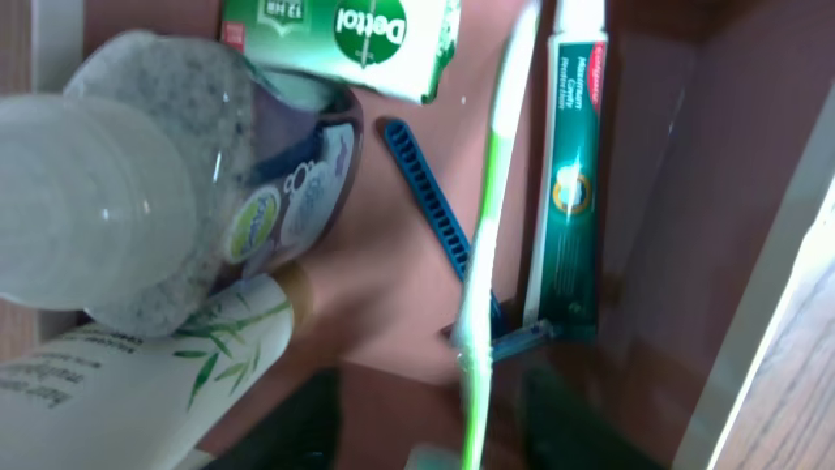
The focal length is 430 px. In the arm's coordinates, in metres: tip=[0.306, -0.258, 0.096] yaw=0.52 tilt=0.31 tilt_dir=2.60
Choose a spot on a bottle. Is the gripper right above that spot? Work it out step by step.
Bottle: at (114, 397)
Spot straight below the gripper: (453, 269)
Gap right in the image ≈ -0.078 m
Gap up in the image ≈ -0.009 m
Image right, in the arm's axes = (cos(yaw), sin(yaw)) = (cos(0.52), sin(0.52)) = (0.868, 0.497)
Image up, in the arm's axes = (-sin(yaw), cos(yaw)) = (-0.497, 0.868)
Move = gap right × image right + gap up × image up = -0.078 × (0.868, 0.497) + (-0.009) × (-0.497, 0.868) = (-0.063, -0.047) m
Target = tip + move = (0.306, -0.258) + (-0.063, -0.047) = (0.243, -0.305) m
Length of the move = √((-0.063)² + (-0.047)²) = 0.079 m
Lined up (within 0.02 m)? 0.079 ≥ 0.02, so no
